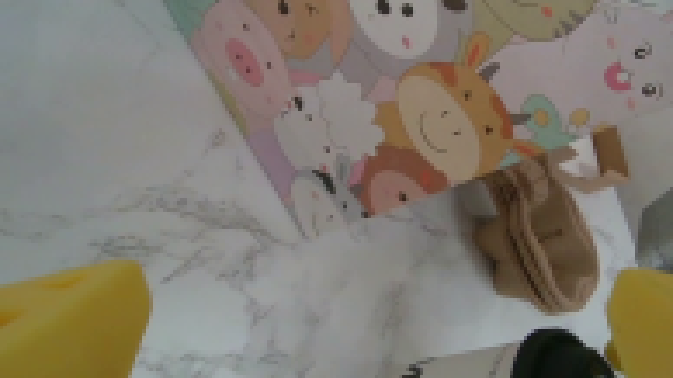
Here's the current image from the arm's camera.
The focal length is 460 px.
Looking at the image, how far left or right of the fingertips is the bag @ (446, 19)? 0.026 meters to the right
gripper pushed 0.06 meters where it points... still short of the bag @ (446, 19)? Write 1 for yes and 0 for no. 1
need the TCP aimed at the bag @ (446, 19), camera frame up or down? Up
